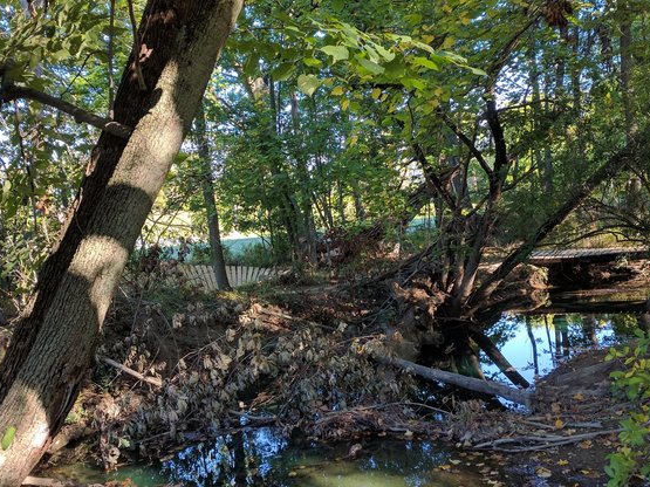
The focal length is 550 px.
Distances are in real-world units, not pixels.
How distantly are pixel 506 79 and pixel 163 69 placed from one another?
24.8 feet

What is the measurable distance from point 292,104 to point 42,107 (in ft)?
39.9

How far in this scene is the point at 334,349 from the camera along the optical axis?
7397 mm

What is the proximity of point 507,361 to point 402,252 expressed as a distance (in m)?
3.49

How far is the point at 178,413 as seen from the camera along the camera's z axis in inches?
251

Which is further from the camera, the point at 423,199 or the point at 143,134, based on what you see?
the point at 423,199

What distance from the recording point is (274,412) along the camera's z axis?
23.1ft

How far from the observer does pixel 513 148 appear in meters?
9.75

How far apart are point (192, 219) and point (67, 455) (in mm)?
7337

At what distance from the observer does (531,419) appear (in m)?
5.82

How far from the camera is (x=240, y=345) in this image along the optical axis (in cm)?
696

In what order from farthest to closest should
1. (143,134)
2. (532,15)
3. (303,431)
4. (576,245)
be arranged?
1. (576,245)
2. (303,431)
3. (532,15)
4. (143,134)

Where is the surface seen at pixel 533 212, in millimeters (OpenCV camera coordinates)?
(3756, -556, 9909)

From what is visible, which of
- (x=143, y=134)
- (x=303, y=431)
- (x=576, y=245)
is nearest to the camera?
(x=143, y=134)

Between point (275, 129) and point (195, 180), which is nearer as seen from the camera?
point (195, 180)

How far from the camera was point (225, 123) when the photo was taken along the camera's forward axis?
1289 centimetres

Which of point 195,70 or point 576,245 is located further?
point 576,245

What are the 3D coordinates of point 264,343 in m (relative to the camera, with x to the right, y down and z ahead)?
(-0.87, 1.43, 7.84)

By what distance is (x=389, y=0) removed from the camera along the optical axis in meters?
6.76

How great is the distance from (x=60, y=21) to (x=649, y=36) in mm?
8190

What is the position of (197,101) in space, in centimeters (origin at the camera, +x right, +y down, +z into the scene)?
(-48, -53, 208)

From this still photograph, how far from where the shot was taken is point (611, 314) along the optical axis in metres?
11.7

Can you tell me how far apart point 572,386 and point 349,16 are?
211 inches
